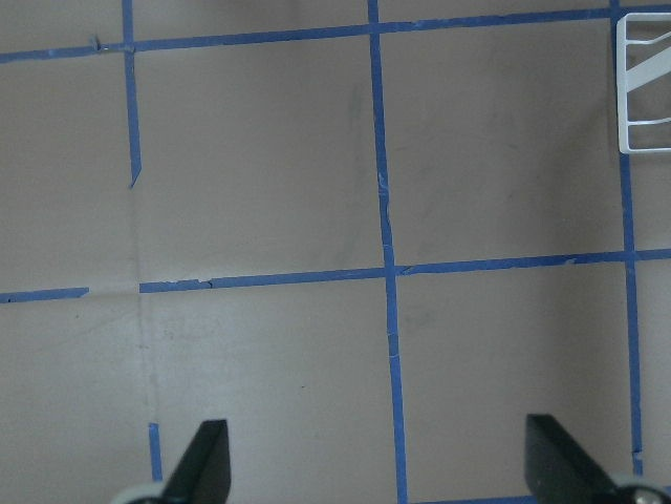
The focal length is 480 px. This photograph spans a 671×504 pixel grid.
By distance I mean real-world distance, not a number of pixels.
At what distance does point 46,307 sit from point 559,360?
0.514m

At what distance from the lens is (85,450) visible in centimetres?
48.8

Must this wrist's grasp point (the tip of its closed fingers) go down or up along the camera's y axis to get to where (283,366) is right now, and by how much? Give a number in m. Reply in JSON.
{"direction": "down", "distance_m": 0.058}

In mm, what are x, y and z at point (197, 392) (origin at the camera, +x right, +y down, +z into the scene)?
(-144, 143, 485)

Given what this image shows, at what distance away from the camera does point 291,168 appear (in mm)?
478

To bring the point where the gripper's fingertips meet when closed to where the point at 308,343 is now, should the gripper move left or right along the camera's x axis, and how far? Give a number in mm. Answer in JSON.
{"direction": "left", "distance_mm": 43}

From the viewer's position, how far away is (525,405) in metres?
0.483

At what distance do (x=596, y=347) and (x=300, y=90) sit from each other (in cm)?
38.7

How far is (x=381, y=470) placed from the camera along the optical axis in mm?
486

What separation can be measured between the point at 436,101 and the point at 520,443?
350 mm

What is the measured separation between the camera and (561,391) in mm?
483

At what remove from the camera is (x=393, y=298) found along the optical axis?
0.481 m

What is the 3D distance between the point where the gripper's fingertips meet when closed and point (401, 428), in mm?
350

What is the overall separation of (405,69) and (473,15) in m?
0.085

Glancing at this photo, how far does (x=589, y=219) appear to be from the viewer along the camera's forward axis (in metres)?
0.478

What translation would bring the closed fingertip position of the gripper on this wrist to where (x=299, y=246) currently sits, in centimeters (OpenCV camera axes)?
(-5.3, -6.3, 32.1)

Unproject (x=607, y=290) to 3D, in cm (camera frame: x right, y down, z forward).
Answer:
(26.4, 4.1, 48.0)

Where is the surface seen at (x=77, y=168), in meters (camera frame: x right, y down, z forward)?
(-0.262, -0.080, 0.480)

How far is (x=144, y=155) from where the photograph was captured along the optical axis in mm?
479

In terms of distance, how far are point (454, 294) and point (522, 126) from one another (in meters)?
0.178

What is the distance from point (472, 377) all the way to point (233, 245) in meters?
0.272

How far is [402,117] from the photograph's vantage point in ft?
1.562
